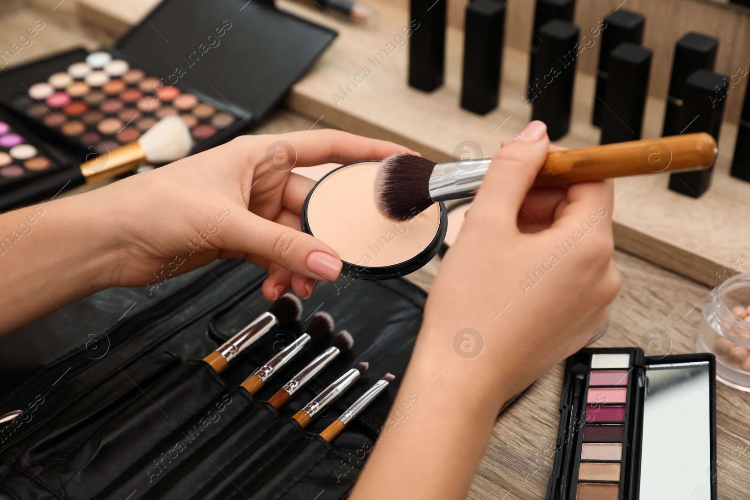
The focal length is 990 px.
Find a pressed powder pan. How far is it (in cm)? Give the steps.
Location: (370, 228)
Opposite edges: (310, 193), (431, 258)
Apparent size = √((431 − 310)² + (258 − 193)²) = 137 px
Real size ≈ 7.6 cm
Distance from the camera = focal length × real size / apparent size = 990 × 7.6 / 137 = 54.9 cm
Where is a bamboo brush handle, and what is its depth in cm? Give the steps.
Location: (628, 159)
Opposite edges: (540, 172), (717, 148)
Apparent size = √((717 − 540)² + (172 − 148)²) = 179 px
Real size ≈ 7.9 cm
Distance from the camera = focal length × real size / apparent size = 990 × 7.9 / 179 = 43.7 cm
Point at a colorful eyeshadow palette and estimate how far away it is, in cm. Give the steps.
Location: (114, 105)
Opposite edges: (15, 96), (242, 121)
Apparent size = √((242 − 15)² + (121 − 96)²) = 228 px
Real size ≈ 17.6 cm
Distance from the camera = focal length × real size / apparent size = 990 × 17.6 / 228 = 76.4 cm
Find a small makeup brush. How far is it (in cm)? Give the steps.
Location: (558, 168)
Opposite edges: (375, 189), (717, 150)
Apparent size = √((717 − 375)² + (189 − 150)²) = 344 px
Real size ≈ 16.1 cm
Distance from the camera = focal length × real size / apparent size = 990 × 16.1 / 344 = 46.3 cm
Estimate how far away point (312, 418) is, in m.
0.533
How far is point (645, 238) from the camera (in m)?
0.622
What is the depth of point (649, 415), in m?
0.528
